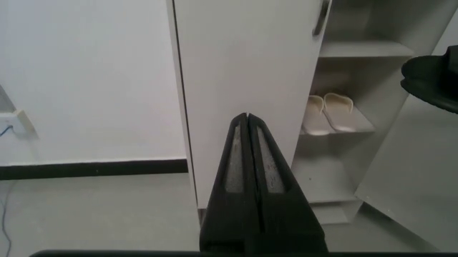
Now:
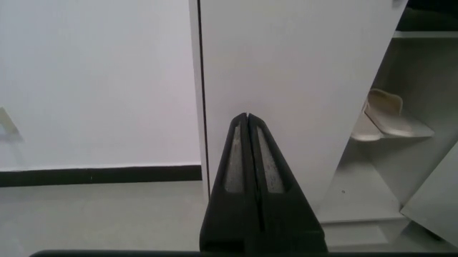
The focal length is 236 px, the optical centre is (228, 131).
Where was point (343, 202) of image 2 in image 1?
[309, 187]
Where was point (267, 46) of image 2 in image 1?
[227, 67]
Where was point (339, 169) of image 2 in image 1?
[306, 160]
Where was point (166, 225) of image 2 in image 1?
[161, 209]
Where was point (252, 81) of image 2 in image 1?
[219, 91]
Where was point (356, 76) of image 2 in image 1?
[295, 87]
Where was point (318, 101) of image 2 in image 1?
[270, 105]
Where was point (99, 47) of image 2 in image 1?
[104, 61]
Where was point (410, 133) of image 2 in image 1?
[354, 129]
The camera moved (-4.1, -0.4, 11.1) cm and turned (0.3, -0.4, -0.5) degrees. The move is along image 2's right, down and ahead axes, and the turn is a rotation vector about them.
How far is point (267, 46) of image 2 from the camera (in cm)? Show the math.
Match in image 1: (227, 67)
Lens distortion: small
Corrected for the turn = (227, 67) rotated by (-0.3, 0.4, 0.5) degrees = (229, 68)
Disparity in x = 229 - 267 = -38 px
Pixels from centre = 229 - 228 = 1 px
Depth = (focal length × move right - pixels from centre × move ahead) / disparity = (236 × (-4.1) - 1 × 11.1) / (-38) = (-967.6 - 11.1) / (-38) = -978.7 / (-38) = 25.8 cm
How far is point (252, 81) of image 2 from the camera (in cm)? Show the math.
Match in image 1: (219, 91)
Lens distortion: small
Corrected for the turn = (219, 91) rotated by (-0.3, 0.4, 0.5) degrees = (221, 92)
Disparity in x = 221 - 252 = -31 px
Pixels from centre = 221 - 228 = -7 px
Depth = (focal length × move right - pixels from centre × move ahead) / disparity = (236 × (-4.1) - (-7) × 11.1) / (-31) = (-967.6 - (-77.7)) / (-31) = -889.9 / (-31) = 28.7 cm
